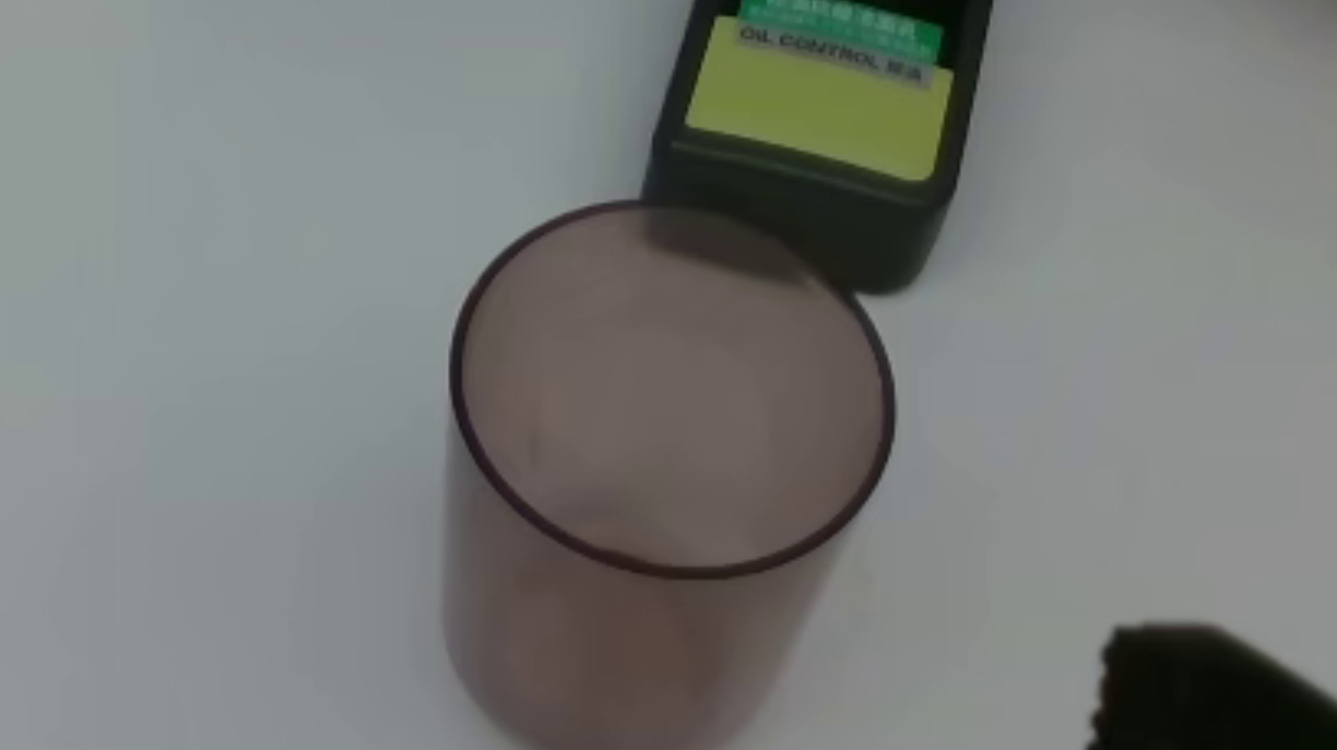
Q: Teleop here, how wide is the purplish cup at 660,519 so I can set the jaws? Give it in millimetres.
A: Around 63 millimetres.
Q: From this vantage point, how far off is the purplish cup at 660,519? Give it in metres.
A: Around 0.390 metres.
